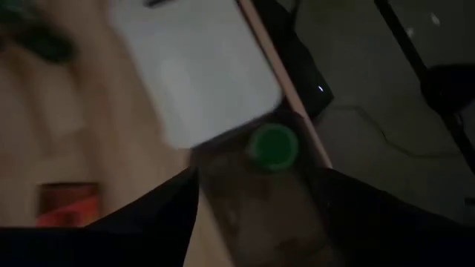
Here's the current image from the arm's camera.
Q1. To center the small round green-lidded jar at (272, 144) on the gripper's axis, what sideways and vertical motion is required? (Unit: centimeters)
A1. right by 2.2, down by 3.4

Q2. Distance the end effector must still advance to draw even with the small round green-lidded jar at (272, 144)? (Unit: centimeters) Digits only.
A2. 11.5

